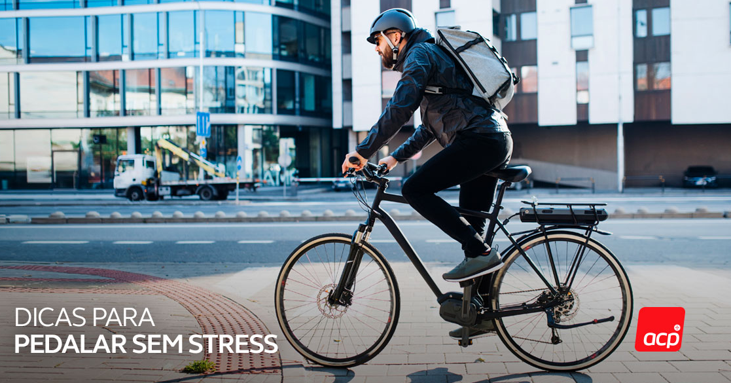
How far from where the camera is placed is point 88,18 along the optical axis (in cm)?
3695

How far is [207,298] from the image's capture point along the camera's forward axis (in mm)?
5422

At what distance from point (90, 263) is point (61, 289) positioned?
8.34ft

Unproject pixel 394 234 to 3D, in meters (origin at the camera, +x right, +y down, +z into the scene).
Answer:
(0.17, 0.25, 3.63)

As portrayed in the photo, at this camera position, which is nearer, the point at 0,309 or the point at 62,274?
the point at 0,309

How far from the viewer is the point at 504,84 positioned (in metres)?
3.37

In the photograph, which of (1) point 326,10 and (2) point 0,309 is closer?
(2) point 0,309

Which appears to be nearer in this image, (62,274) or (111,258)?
(62,274)

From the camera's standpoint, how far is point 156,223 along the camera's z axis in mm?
14577

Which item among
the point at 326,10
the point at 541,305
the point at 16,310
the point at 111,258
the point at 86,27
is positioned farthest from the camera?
the point at 326,10

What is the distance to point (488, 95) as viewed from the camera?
11.0 ft

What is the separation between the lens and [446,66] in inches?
132

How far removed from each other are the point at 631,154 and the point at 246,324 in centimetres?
3640

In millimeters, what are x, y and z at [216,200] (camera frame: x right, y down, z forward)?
(-6822, 418, 28072)

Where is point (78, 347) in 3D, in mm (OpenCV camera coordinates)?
(-1778, 968, 3799)

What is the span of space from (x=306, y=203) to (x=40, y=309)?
19790 mm

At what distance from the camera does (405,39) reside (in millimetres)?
3568

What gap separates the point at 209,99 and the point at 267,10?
23.0 ft

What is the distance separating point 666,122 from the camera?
3562 cm

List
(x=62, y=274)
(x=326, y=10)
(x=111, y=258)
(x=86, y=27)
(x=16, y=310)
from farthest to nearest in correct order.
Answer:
(x=326, y=10) > (x=86, y=27) > (x=111, y=258) > (x=62, y=274) > (x=16, y=310)

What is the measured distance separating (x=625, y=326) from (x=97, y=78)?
134 feet

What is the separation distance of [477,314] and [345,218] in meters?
11.2

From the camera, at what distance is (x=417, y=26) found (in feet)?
11.8
